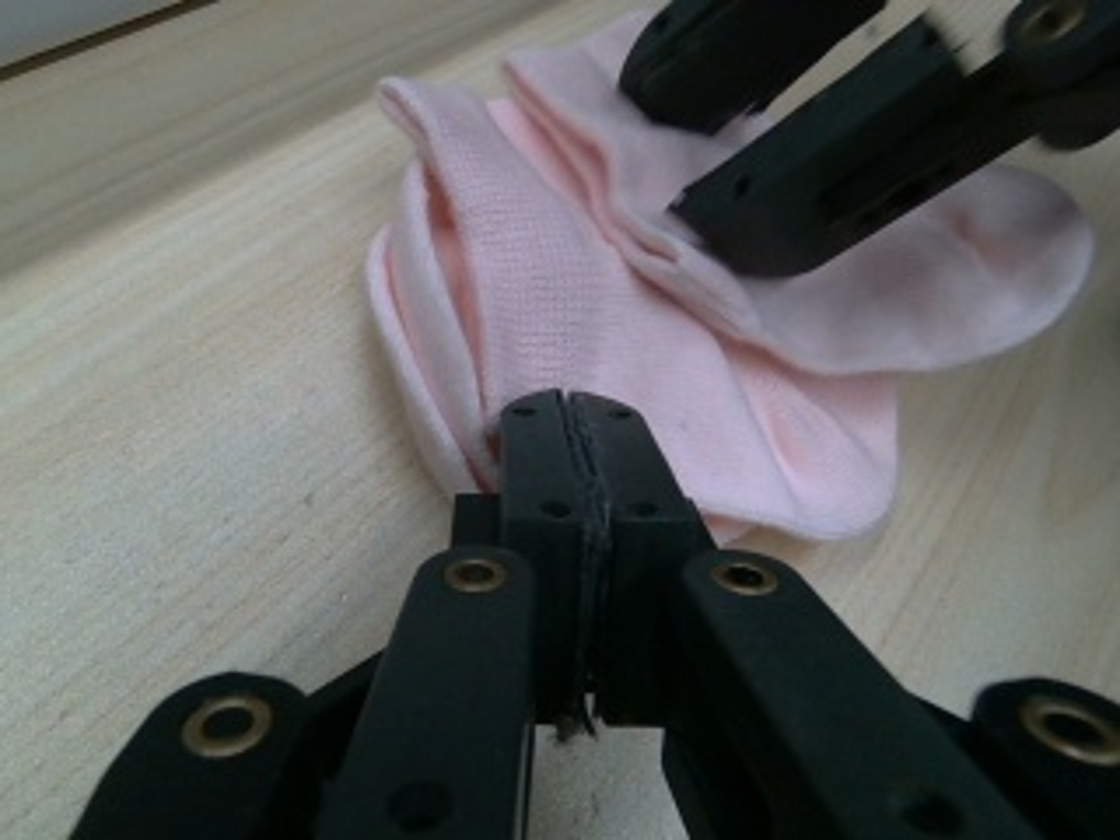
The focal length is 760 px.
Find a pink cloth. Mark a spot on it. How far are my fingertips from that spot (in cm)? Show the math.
Where the fingertips would meet: at (565, 470), depth ≈ 11.4 cm
Pink cloth: at (544, 285), depth ≈ 10.6 cm
Forward = object depth - fingertip depth = 10.6 - 11.4 = -0.8 cm
Right of the fingertips ≈ -0.4 cm
Down from the fingertips ≈ -2.6 cm
Straight-line distance = √(forward² + right² + down²) = √((-0.8)² + (-0.4)² + (-2.6)²) = 2.7 cm
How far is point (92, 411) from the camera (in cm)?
11.0
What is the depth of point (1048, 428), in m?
0.142
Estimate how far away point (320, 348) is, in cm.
12.3
